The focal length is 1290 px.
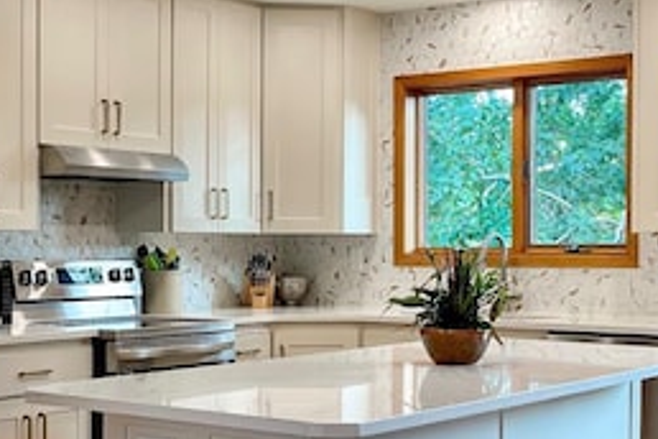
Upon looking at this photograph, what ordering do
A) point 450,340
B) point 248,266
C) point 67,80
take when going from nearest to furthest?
point 450,340 → point 67,80 → point 248,266

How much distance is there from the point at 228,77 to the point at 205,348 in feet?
4.68

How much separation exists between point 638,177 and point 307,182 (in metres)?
1.59

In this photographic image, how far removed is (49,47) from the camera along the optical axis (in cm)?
500

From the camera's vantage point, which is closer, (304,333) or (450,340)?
(450,340)

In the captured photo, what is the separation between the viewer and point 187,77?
225 inches

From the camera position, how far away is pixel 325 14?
246 inches

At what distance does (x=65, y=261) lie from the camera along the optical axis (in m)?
5.36

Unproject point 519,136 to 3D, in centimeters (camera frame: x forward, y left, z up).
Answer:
(615, -89, 39)

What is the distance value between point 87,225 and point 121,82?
65 cm

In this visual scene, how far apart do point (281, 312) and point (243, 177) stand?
66 cm

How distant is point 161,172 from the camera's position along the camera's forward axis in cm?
539

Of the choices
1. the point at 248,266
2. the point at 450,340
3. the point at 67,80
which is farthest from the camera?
the point at 248,266

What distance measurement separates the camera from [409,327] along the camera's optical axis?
5630 millimetres

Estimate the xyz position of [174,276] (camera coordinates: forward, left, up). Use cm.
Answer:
(574, 69, -26)

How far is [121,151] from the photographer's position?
528 centimetres

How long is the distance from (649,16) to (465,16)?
1.11 m

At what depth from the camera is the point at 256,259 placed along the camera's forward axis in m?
6.41

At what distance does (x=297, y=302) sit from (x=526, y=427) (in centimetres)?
314

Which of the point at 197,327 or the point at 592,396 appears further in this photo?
the point at 197,327

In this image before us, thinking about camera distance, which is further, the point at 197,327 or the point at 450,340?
the point at 197,327

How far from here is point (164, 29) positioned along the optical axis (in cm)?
559

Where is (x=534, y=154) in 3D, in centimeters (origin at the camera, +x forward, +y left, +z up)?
(615, -96, 30)
